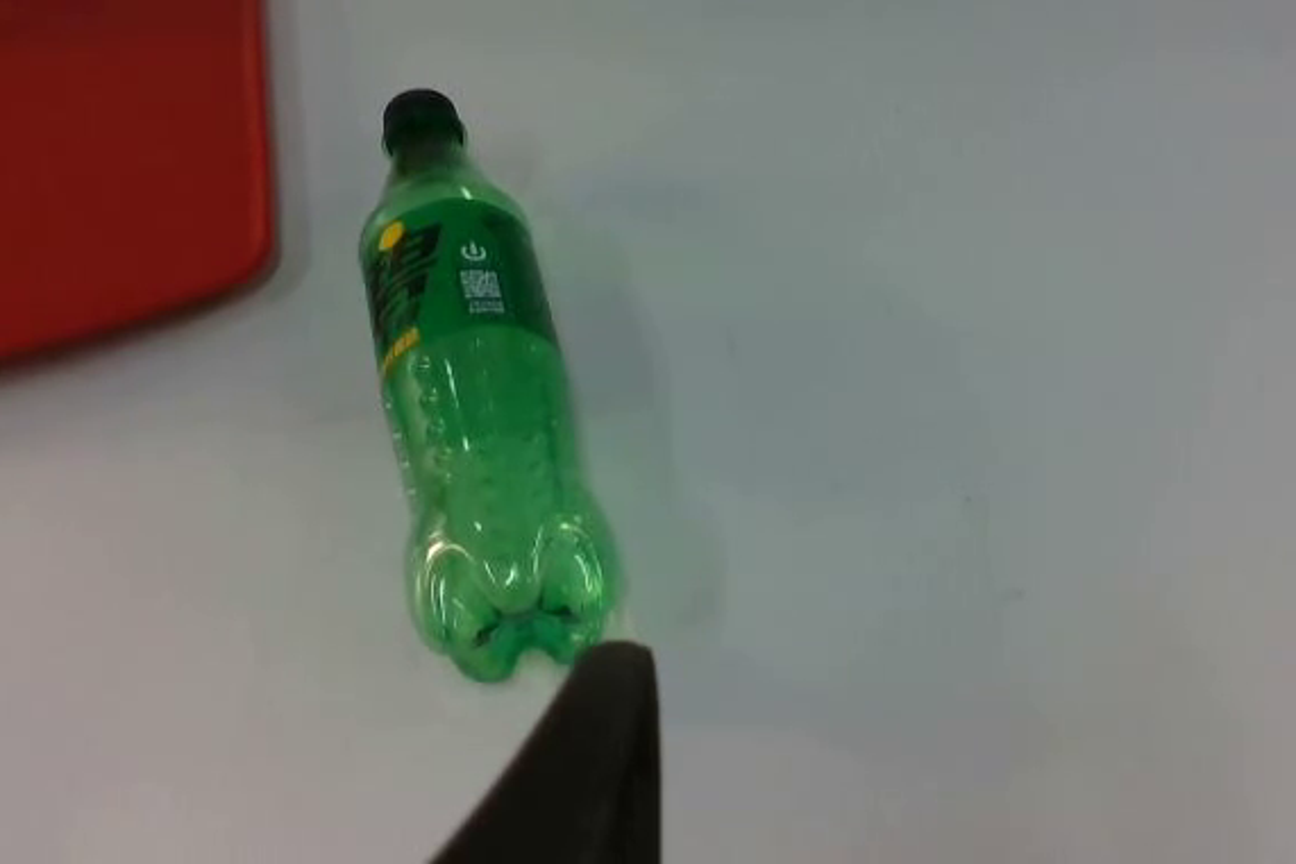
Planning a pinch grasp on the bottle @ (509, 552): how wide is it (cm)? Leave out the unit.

5.6

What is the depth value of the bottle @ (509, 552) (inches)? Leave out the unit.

15.7

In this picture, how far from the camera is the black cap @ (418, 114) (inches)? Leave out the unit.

21.0

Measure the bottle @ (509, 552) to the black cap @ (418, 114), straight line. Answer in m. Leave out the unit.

0.207

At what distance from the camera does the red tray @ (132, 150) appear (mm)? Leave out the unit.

582

